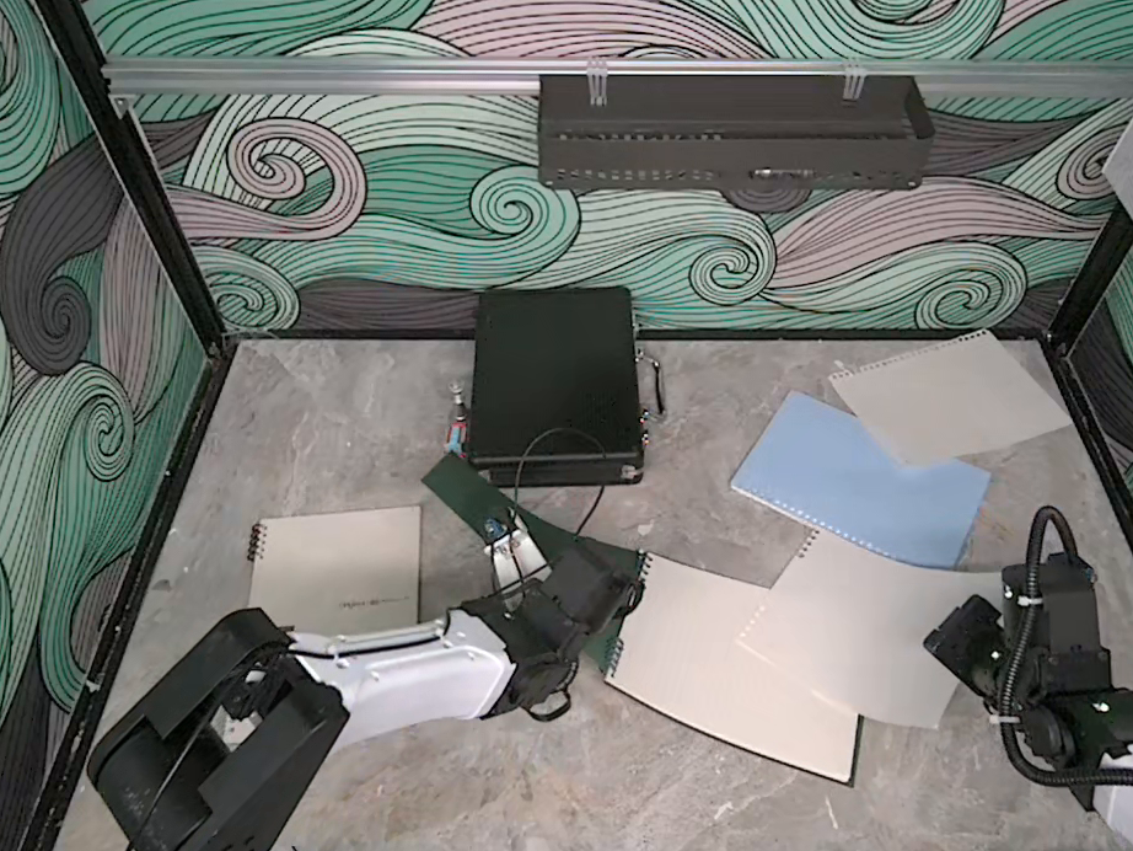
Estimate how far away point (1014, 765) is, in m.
0.619
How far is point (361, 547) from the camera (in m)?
1.019
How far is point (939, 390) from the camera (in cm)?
119.8
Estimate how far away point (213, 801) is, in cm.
44.9
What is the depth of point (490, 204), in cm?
113.4
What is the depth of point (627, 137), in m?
0.977
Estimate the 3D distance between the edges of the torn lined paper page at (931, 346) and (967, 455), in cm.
18.0
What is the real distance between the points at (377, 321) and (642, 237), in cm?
39.7
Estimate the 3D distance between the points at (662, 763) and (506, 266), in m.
0.641
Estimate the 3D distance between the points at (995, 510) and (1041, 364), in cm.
26.7
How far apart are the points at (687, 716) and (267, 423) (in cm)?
64.1
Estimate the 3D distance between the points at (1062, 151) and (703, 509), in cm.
60.6
